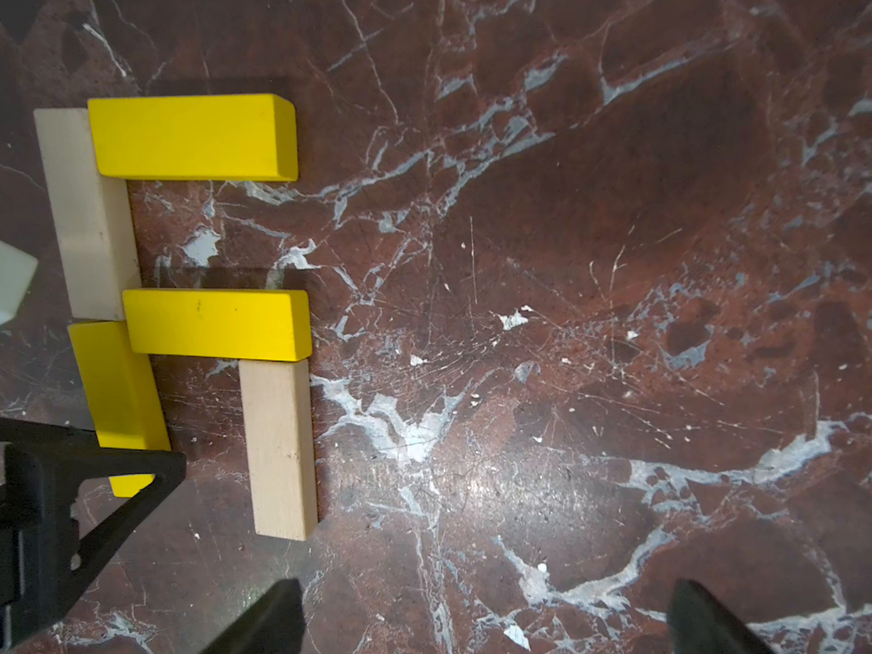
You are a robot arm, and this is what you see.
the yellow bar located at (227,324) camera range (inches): 7.7
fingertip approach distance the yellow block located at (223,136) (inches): 5.3
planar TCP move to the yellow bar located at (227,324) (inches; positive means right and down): -4.9, -0.5
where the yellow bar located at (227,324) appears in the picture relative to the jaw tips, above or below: above
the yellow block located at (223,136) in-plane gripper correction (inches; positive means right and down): -4.5, -3.4
